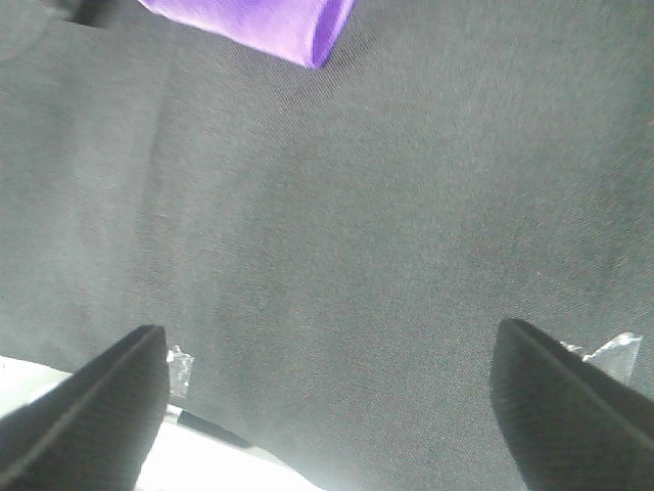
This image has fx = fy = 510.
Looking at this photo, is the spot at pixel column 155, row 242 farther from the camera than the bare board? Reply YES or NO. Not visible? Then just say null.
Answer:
null
Where in the image can you see a can? Not visible? Then just say null.
Answer:
null
Point to the towel. Not visible? Then just say null.
Answer:
column 267, row 23
the depth at the spot at pixel column 456, row 92 in inches? Round it. Digits only.
Answer:
13
